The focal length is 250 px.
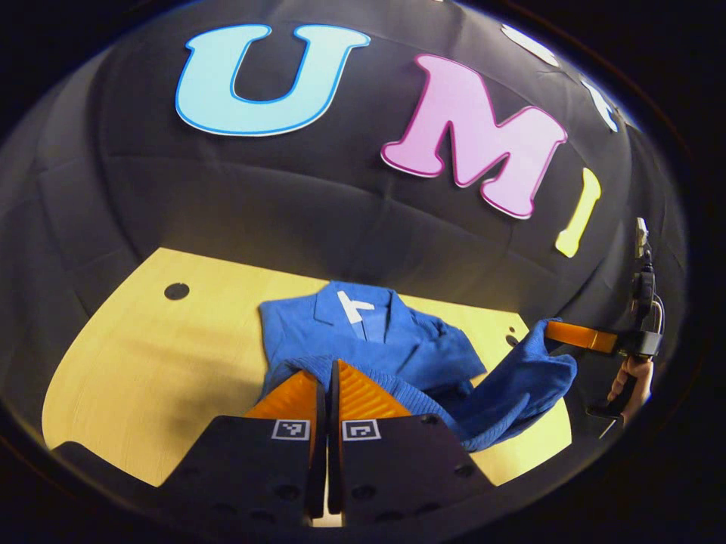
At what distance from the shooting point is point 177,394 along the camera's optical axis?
223 mm

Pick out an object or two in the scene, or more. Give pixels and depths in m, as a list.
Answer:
- blue garment [371, 341]: 0.457 m
- pale wooden table [144, 378]: 0.210 m

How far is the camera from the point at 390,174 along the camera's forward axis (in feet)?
1.34

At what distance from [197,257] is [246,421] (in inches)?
21.79

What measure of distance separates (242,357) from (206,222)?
0.34 m

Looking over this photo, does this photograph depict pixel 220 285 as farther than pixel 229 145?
Yes

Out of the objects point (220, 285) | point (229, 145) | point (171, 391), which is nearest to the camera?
point (171, 391)

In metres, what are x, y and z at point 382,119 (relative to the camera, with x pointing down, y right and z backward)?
(-0.293, 0.045, -0.333)

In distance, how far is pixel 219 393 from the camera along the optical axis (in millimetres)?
259

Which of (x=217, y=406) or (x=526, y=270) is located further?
(x=526, y=270)

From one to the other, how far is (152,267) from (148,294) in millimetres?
106

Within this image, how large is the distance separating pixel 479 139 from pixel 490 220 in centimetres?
20.8

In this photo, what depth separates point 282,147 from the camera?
1.160ft

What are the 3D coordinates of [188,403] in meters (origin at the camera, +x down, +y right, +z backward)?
(0.210, -0.231, -0.220)

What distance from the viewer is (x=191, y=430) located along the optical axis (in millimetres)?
189

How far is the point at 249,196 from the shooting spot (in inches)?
16.28

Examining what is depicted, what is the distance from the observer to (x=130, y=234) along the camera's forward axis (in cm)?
41.4

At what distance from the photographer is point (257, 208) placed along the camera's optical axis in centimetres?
43.3
